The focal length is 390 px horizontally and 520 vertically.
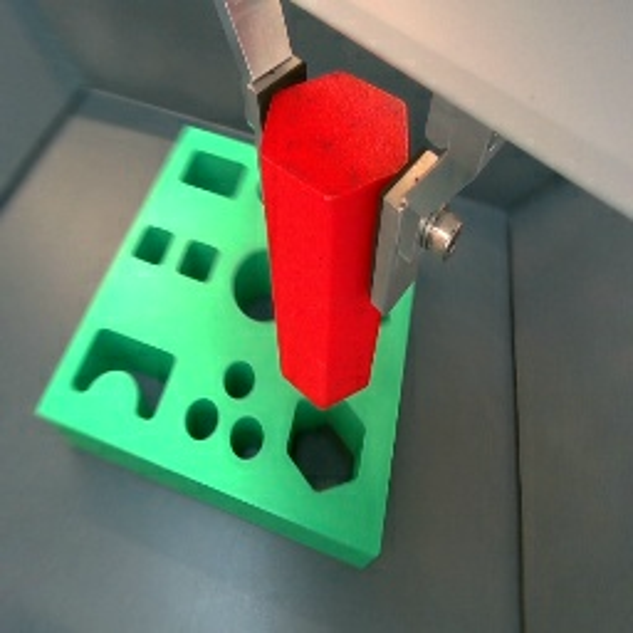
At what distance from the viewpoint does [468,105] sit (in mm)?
71

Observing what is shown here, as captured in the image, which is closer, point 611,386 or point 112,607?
point 112,607

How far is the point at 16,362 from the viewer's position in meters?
0.311

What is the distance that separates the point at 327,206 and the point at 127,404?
0.659ft

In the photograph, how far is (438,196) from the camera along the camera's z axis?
10.5 centimetres

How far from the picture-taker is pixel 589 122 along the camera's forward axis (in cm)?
6.1

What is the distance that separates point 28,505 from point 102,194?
0.755ft

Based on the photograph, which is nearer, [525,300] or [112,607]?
[112,607]

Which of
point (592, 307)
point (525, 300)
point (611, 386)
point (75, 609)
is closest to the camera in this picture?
point (75, 609)

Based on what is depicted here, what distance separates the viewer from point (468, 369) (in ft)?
1.106

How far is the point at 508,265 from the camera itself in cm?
38.9

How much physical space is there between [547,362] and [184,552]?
11.85 inches

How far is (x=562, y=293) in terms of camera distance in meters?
0.328

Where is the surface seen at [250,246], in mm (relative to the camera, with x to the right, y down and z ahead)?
(-48, -43, 314)

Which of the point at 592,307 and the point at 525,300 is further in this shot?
the point at 525,300

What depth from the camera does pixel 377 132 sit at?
0.403 ft

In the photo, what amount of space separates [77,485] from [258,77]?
258mm

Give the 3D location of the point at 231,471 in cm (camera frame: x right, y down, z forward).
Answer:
(-4.9, 7.2, 24.0)

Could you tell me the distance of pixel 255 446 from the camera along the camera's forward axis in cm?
28.2

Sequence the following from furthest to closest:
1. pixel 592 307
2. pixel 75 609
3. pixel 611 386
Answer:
1. pixel 592 307
2. pixel 611 386
3. pixel 75 609

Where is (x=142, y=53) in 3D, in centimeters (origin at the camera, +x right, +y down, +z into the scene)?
(-18.2, -21.4, 41.5)

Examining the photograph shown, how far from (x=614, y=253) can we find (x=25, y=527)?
0.466 m

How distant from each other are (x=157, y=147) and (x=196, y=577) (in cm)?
33.3
